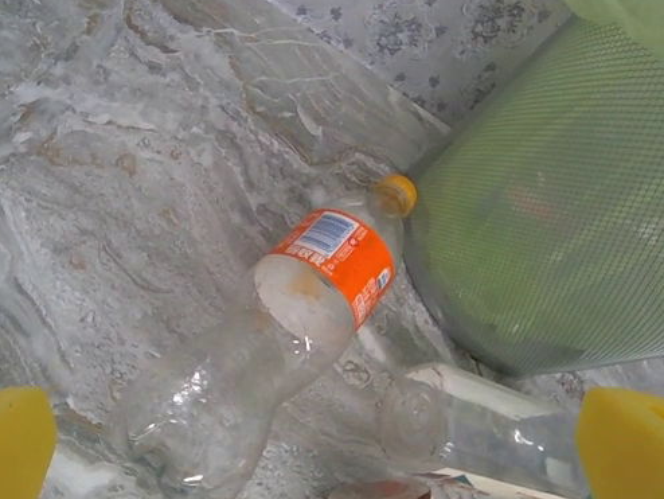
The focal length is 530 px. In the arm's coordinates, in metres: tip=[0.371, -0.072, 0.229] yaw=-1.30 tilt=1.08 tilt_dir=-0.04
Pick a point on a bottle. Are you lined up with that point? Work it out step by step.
Bottle: at (274, 340)
Where the gripper would land if it went straight down: (98, 494)
Gap right in the image: about 0.060 m
Gap up in the image: about 0.068 m
Image right, in the arm's axes = (cos(yaw), sin(yaw)) = (cos(-1.30), sin(-1.30)) = (0.267, -0.964)
Image up, in the arm's axes = (-sin(yaw), cos(yaw)) = (0.964, 0.267)
Move = gap right * image right + gap up * image up = 0.060 * (0.267, -0.964) + 0.068 * (0.964, 0.267) = (0.082, -0.040) m
New position = tip + move = (0.371, -0.072) + (0.082, -0.040) = (0.453, -0.112) m
Length of the move = sqrt(0.082^2 + (-0.040)^2) = 0.091 m
Lined up (within 0.02 m)? 0.091 >= 0.02, so no
